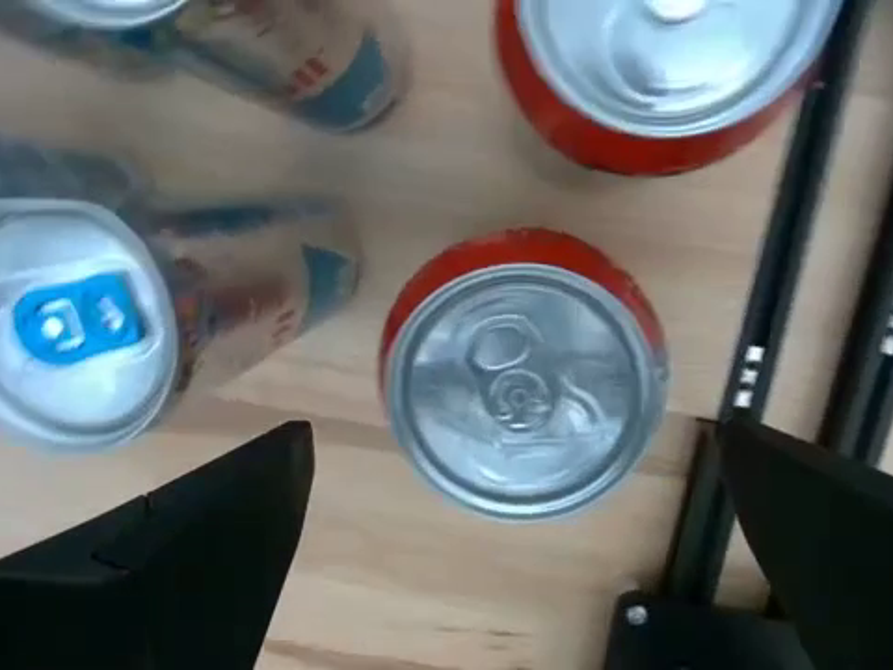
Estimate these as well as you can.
left-right and up-down from the tool axis to the blue-tabbed can at <54, 326> ... 9.2 centimetres to the left and 1.7 centimetres up
end effector to the blue-tabbed can at <54, 326> axial ... 1.5 centimetres
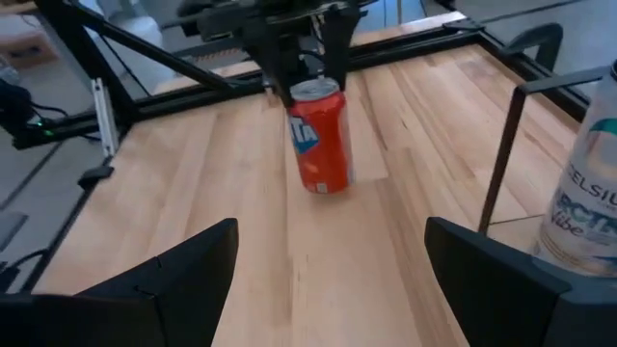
end effector to the orange can at <318, 137> axial ... 22.4 centimetres
